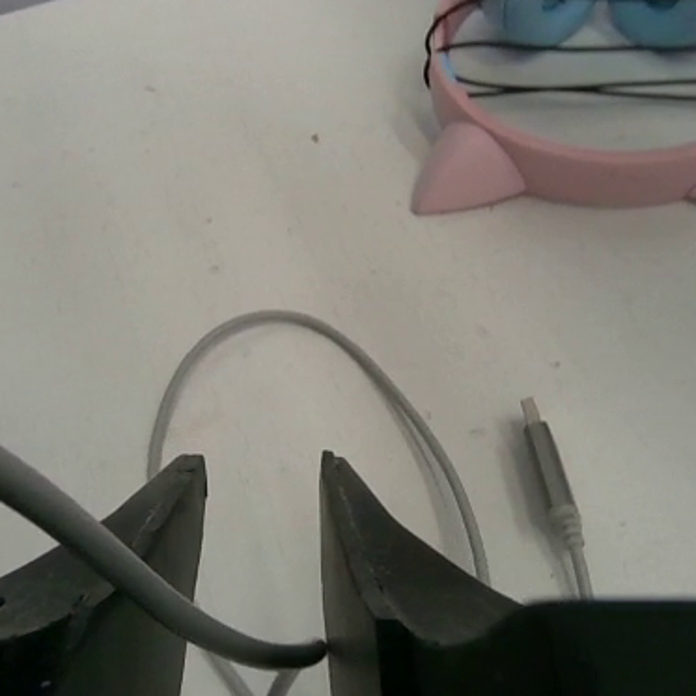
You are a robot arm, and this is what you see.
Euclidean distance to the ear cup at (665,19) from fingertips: 0.369m
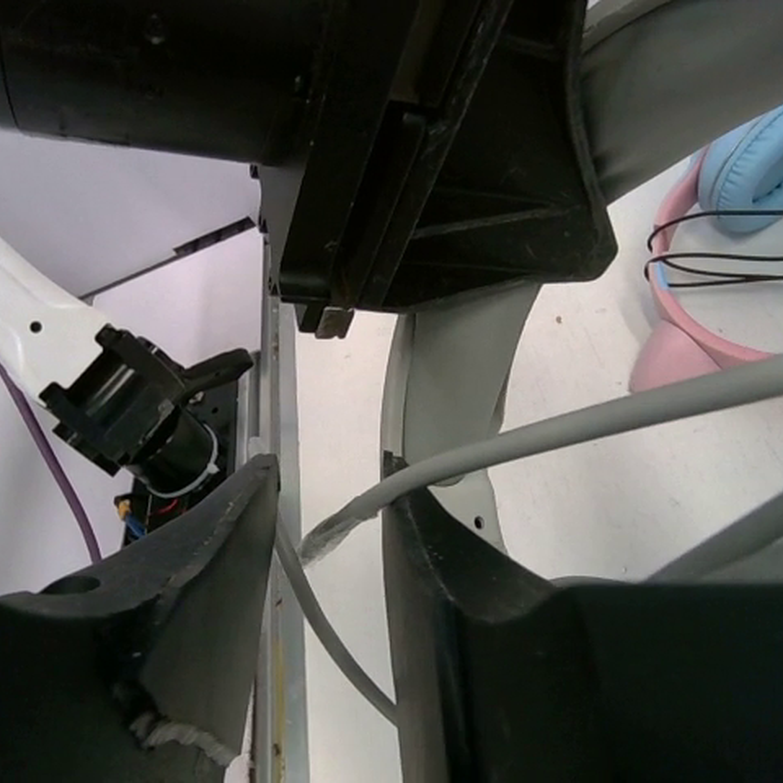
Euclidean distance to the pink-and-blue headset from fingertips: 0.377m
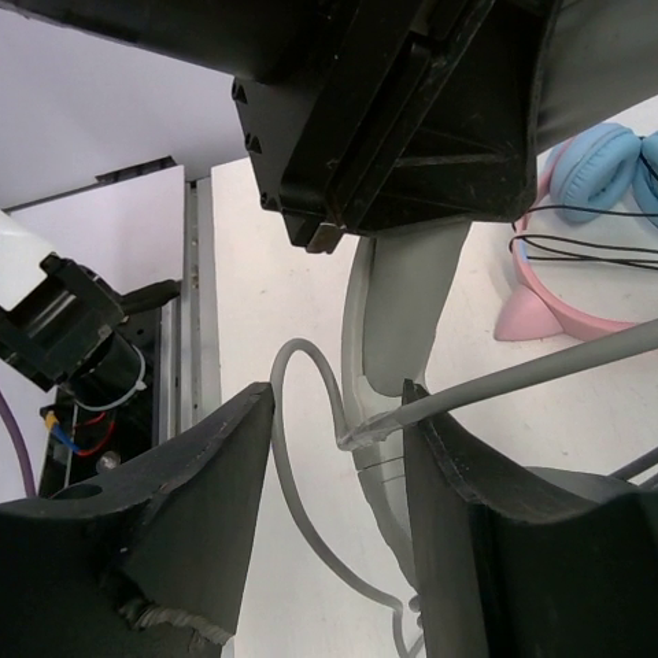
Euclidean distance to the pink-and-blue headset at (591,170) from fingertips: 0.372m
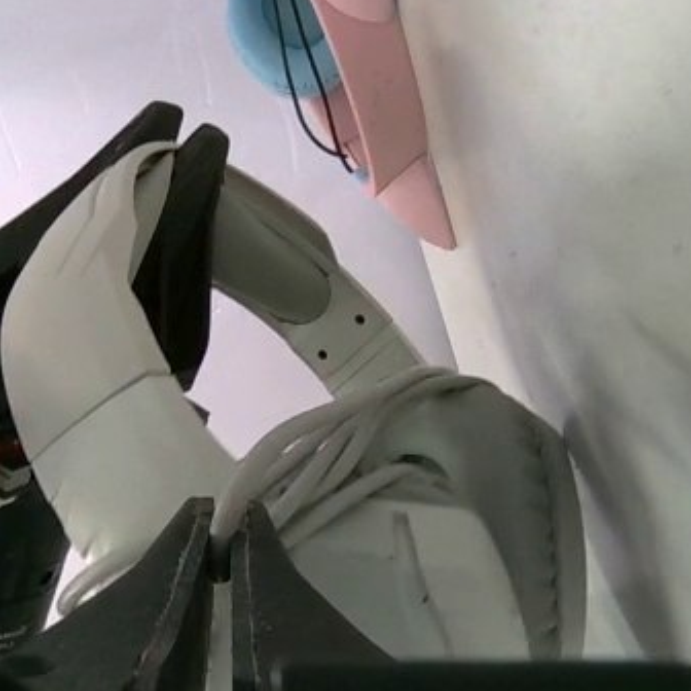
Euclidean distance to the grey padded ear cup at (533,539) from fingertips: 0.081m
